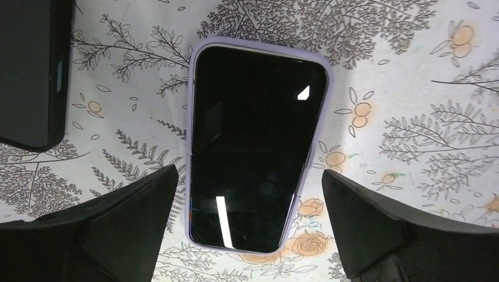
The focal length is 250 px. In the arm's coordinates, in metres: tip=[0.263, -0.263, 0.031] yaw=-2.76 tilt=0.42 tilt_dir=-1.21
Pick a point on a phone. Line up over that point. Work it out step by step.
Phone: at (253, 141)
Going straight down, the gripper lands at: (247, 168)
Error right in the image: about 0.004 m
Error up in the image: about 0.019 m
Image right, in the arm's axes = (cos(yaw), sin(yaw)) = (cos(-2.76), sin(-2.76)) = (-0.928, -0.372)
Image up, in the arm's axes = (-sin(yaw), cos(yaw)) = (0.372, -0.928)
Move = error right * image right + error up * image up = 0.004 * (-0.928, -0.372) + 0.019 * (0.372, -0.928) = (0.003, -0.019) m
New position = tip + move = (0.263, -0.263) + (0.003, -0.019) = (0.266, -0.282) m
Length of the move = sqrt(0.003^2 + (-0.019)^2) = 0.019 m
Lined up before moving (within 0.02 m)? 0.019 < 0.02, so yes
